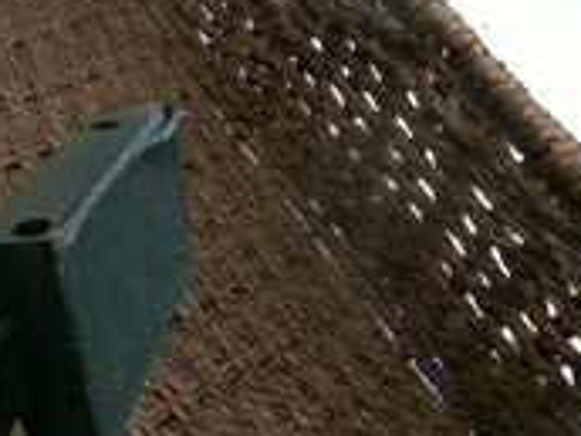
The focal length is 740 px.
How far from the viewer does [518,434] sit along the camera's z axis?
0.20 m

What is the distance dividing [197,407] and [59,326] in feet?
0.49

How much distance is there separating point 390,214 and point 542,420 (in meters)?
0.07

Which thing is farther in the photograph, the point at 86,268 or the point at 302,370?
the point at 302,370

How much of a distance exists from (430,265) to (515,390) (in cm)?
4.1

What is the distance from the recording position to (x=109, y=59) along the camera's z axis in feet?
0.95

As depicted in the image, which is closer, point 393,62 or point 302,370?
point 393,62

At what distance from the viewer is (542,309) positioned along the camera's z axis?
0.538ft

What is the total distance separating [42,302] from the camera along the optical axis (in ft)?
0.27

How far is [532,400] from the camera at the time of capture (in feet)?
0.60

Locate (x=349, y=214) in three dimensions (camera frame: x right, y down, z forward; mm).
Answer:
(20, -1, 236)

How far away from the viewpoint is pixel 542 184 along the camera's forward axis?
0.482ft

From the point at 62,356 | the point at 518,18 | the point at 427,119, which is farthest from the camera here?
the point at 518,18

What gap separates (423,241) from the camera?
0.20 m

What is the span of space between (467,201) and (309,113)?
0.239 ft

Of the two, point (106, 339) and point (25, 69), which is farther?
point (25, 69)

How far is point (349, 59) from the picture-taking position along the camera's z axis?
19.5cm

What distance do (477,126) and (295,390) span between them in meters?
0.11

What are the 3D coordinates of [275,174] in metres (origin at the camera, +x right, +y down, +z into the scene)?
(-0.005, -0.016, 0.266)

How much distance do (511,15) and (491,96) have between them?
0.20 m

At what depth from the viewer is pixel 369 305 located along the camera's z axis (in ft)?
0.81

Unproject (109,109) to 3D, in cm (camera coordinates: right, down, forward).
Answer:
(-6.5, -4.0, 27.9)

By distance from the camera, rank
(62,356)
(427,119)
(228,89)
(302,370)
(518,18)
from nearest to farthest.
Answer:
1. (62,356)
2. (427,119)
3. (302,370)
4. (228,89)
5. (518,18)
